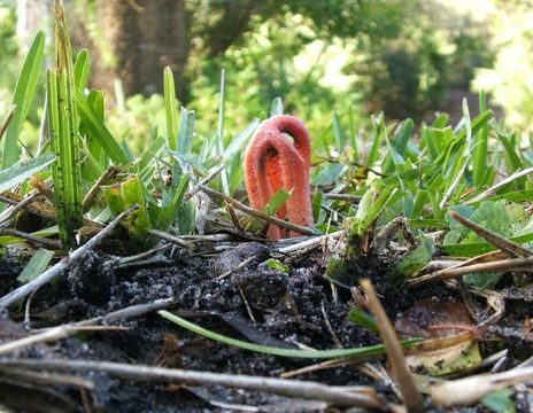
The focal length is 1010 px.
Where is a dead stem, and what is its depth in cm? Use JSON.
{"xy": [257, 212], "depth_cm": 47.0}
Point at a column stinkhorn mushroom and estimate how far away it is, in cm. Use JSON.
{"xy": [280, 170], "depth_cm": 50.2}
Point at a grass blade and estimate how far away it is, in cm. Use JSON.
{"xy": [277, 351], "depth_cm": 37.8}
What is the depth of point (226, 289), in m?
0.413
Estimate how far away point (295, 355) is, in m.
0.377
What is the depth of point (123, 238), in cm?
44.7
